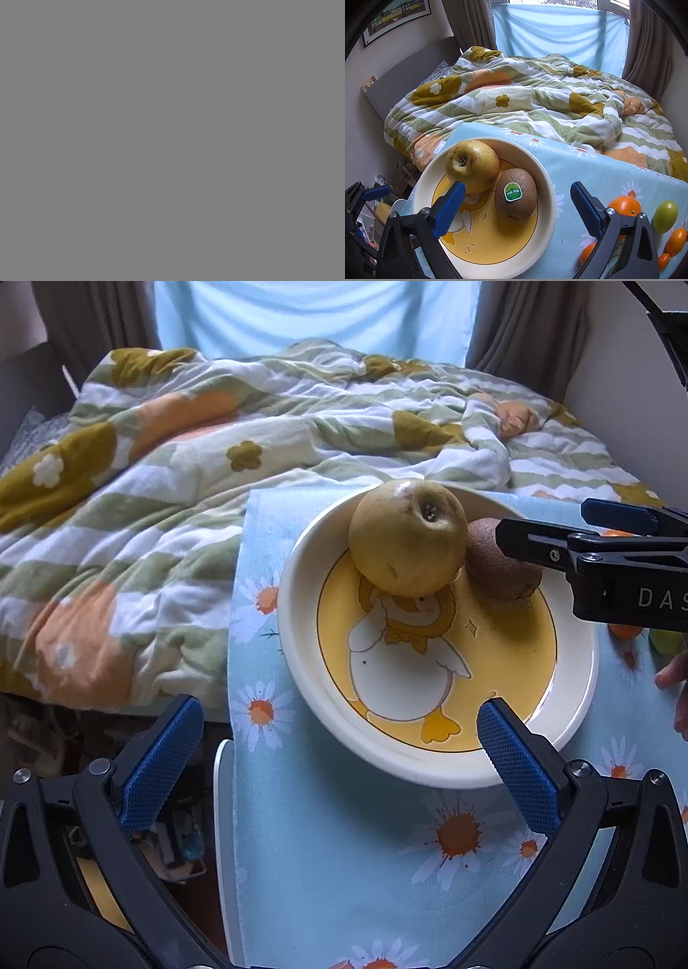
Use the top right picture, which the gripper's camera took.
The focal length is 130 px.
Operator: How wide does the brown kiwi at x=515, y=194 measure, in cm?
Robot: about 4.6 cm
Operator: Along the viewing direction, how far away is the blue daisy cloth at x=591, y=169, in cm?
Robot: about 18.0 cm
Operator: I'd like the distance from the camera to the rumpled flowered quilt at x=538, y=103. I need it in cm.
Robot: about 55.7 cm
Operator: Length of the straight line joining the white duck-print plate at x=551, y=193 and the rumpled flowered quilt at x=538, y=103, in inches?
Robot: about 19.3 in
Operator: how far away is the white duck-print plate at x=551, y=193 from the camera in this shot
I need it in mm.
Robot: about 135 mm
